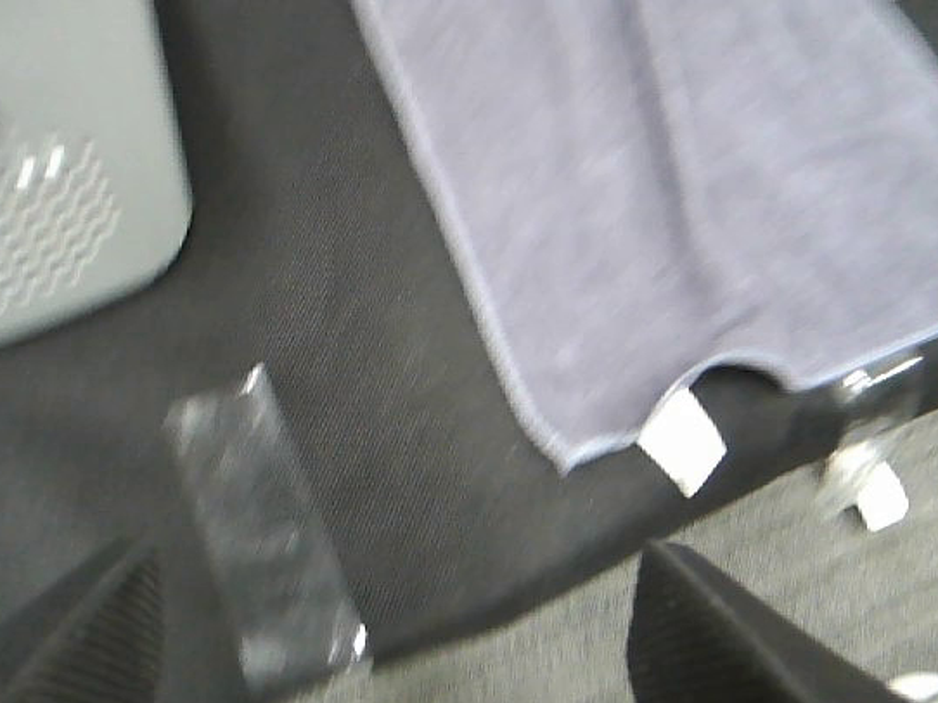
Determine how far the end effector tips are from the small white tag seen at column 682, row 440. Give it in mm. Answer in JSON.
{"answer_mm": 282}
